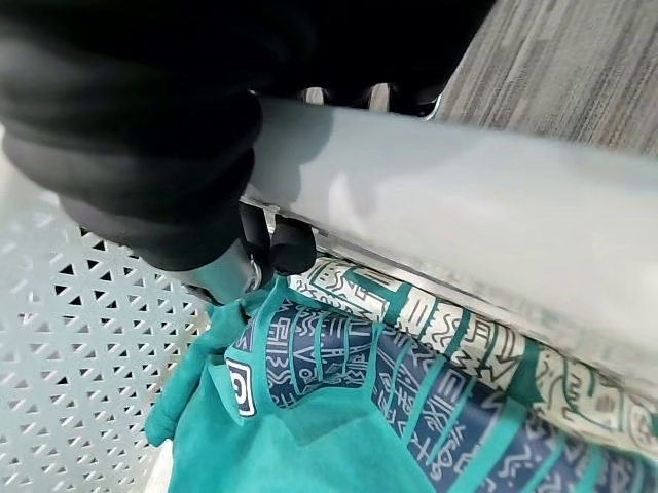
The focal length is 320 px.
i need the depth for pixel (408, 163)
7.3 cm
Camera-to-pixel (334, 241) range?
12.0 cm
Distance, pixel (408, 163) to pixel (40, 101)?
6.6 cm
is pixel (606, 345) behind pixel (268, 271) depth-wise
No
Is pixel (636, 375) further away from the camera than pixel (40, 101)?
Yes
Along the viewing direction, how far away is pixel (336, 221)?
8.5 cm
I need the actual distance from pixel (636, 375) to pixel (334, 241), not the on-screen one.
8.6 cm
